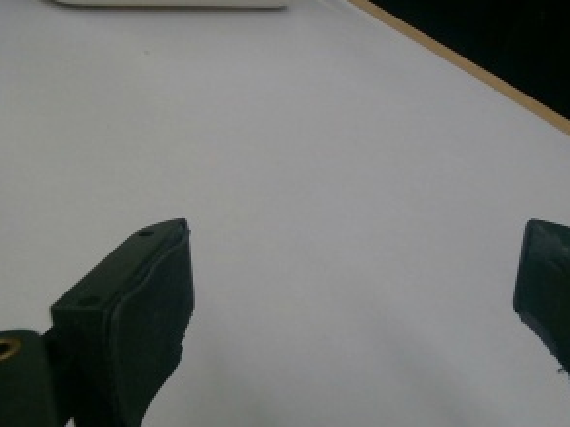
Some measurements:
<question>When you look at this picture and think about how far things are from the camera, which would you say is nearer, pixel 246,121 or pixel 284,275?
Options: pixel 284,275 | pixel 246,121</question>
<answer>pixel 284,275</answer>
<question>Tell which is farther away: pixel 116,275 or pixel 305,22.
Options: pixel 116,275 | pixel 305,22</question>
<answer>pixel 305,22</answer>
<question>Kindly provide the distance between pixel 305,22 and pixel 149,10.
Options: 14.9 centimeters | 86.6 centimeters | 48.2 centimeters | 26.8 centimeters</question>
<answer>14.9 centimeters</answer>
